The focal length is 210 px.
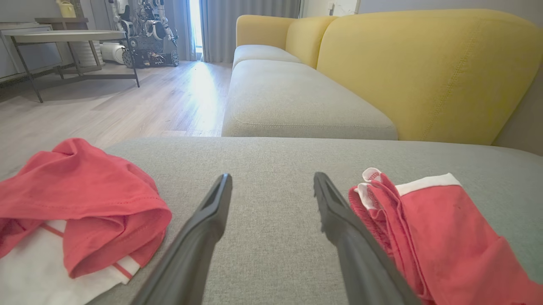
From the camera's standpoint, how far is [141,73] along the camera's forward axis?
2.386 metres

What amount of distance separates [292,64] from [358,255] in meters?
1.511

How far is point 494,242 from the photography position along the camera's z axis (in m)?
0.176

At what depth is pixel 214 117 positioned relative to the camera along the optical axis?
148.0 cm

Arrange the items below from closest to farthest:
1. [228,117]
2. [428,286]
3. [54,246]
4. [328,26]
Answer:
[428,286]
[54,246]
[228,117]
[328,26]

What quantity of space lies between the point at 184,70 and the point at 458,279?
3.100 m

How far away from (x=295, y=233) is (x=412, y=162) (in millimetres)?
280

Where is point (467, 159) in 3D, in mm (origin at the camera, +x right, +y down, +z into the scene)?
(393, -4, 403)

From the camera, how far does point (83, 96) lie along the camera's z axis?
1.624 m

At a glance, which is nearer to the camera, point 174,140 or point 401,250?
point 401,250

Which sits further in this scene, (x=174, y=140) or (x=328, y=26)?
(x=328, y=26)

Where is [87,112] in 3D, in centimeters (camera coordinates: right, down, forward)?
(-127.9, -34.3, 138.8)

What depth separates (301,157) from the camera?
36.4cm

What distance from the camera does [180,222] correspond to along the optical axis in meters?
0.232

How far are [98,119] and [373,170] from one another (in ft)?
5.469

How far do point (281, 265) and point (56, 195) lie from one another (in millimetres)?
206

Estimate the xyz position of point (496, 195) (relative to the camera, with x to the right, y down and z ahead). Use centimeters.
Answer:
(34.4, 5.3, 30.1)

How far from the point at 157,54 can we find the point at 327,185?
343.5 centimetres

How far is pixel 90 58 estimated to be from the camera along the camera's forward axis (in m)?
2.373

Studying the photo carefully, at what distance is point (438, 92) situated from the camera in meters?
0.583

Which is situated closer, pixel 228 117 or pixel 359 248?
pixel 359 248

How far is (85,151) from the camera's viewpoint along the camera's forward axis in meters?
0.200

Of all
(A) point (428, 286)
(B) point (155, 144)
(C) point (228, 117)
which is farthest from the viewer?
(C) point (228, 117)
